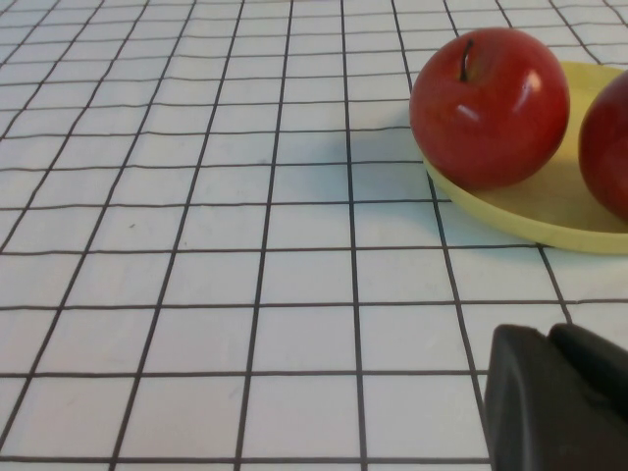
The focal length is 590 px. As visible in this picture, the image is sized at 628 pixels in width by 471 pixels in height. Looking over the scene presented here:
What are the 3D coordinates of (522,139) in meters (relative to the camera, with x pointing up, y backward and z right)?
(0.051, -0.294, 0.105)

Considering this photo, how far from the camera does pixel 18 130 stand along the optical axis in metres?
0.427

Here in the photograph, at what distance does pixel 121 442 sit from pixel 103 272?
104 millimetres

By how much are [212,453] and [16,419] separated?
0.088 metres

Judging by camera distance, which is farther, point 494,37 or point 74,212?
point 74,212

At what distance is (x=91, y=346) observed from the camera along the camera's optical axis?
0.279m

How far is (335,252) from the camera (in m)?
0.315

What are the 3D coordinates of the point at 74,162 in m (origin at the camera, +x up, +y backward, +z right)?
(0.054, -0.394, -0.156)

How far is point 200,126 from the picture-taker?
1.378 ft

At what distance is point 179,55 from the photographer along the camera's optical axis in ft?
1.661

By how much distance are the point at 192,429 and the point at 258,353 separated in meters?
0.044

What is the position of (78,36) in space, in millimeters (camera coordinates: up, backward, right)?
(191, -552, -215)

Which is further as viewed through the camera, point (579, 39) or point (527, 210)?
point (579, 39)

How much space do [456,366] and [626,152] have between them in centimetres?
12.9

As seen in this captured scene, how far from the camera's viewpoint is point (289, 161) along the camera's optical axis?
0.382 meters

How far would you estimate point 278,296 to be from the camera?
0.967 ft

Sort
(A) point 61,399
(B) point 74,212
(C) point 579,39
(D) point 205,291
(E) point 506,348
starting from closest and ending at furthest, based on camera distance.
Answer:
(E) point 506,348
(A) point 61,399
(D) point 205,291
(B) point 74,212
(C) point 579,39

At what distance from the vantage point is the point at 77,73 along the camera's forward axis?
0.493m

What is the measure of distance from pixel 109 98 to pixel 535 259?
0.331 metres

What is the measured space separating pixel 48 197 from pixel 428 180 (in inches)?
9.11

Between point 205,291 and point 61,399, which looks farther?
point 205,291

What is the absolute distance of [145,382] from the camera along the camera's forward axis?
0.263 metres

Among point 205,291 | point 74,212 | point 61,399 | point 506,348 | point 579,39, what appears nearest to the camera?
point 506,348
